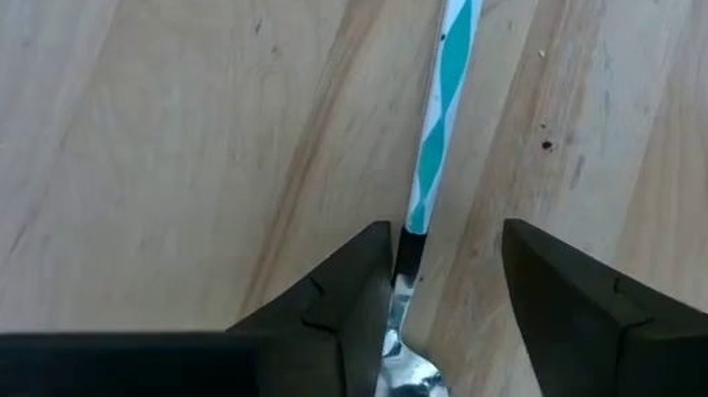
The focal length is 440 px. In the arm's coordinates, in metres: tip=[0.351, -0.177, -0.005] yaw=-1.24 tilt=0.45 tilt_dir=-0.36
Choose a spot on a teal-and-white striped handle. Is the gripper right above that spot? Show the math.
Teal-and-white striped handle: at (446, 87)
Going straight down, the gripper lands at: (442, 234)
Offset right in the picture ≈ 0.000 m
Offset up in the picture ≈ 0.036 m
Picture right, in the arm's axes = (cos(yaw), sin(yaw)) = (cos(-1.24), sin(-1.24)) = (0.325, -0.946)
Picture up, in the arm's axes = (-sin(yaw), cos(yaw)) = (0.946, 0.325)
Move = offset right × picture right + offset up × picture up = 0.000 × (0.325, -0.946) + 0.036 × (0.946, 0.325) = (0.034, 0.012) m
Goal = tip + move = (0.351, -0.177) + (0.034, 0.012) = (0.385, -0.165) m
Distance to move = √(0.034² + 0.012²) = 0.036 m
Lined up (within 0.02 m)? 0.036 ≥ 0.02, so no
